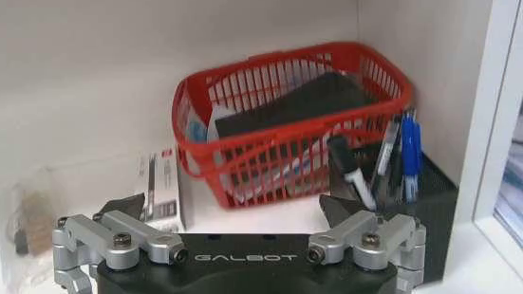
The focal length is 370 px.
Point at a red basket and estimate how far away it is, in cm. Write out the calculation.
Position in the image: (270, 165)
Opposite edges: (177, 145), (410, 101)
Apparent size = √((410 - 177)² + (145 - 101)²) = 237 px
True size ≈ 23.3 cm
Distance = focal length · true size / apparent size = 370 · 23.3 / 237 = 36.4 cm
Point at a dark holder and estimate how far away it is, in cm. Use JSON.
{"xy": [433, 209], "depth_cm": 27.2}
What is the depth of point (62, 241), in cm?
15.6
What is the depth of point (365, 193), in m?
0.291
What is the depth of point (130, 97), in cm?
53.6
